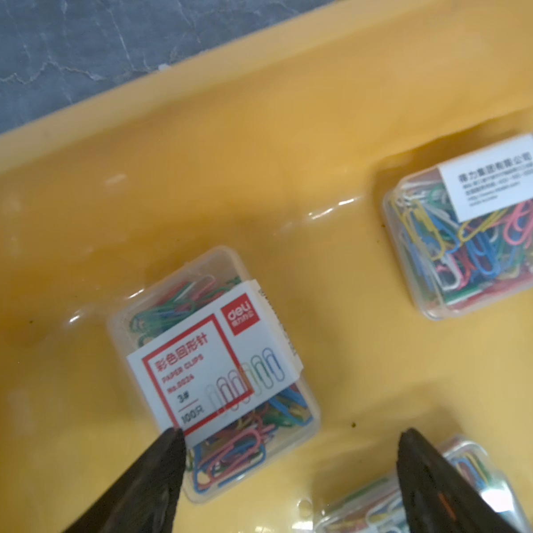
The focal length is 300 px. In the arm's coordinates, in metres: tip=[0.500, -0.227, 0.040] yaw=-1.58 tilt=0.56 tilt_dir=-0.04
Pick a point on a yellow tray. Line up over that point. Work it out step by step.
Yellow tray: at (53, 230)
Spot straight below the gripper: (292, 433)
Offset right in the image ≈ -0.066 m
Offset up in the image ≈ 0.059 m
Image right, in the arm's axes = (cos(yaw), sin(yaw)) = (cos(-1.58), sin(-1.58)) = (-0.009, -1.000)
Image up, in the arm's axes = (-sin(yaw), cos(yaw)) = (1.000, -0.009)
Move = offset right * image right + offset up * image up = -0.066 * (-0.009, -1.000) + 0.059 * (1.000, -0.009) = (0.060, 0.065) m
Goal = tip + move = (0.500, -0.227) + (0.060, 0.065) = (0.560, -0.162) m
Length of the move = sqrt(0.060^2 + 0.065^2) = 0.088 m
Lined up to begin with (within 0.02 m)? 0.088 >= 0.02, so no
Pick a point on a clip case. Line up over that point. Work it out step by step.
Clip case: at (213, 374)
Spot straight below the gripper: (292, 433)
Offset right in the image ≈ -0.026 m
Offset up in the image ≈ 0.018 m
Image right, in the arm's axes = (cos(yaw), sin(yaw)) = (cos(-1.58), sin(-1.58)) = (-0.009, -1.000)
Image up, in the arm's axes = (-sin(yaw), cos(yaw)) = (1.000, -0.009)
Move = offset right * image right + offset up * image up = -0.026 * (-0.009, -1.000) + 0.018 * (1.000, -0.009) = (0.018, 0.026) m
Goal = tip + move = (0.500, -0.227) + (0.018, 0.026) = (0.518, -0.201) m
Length of the move = sqrt(0.018^2 + 0.026^2) = 0.032 m
Lined up to begin with (within 0.02 m)? 0.032 >= 0.02, so no
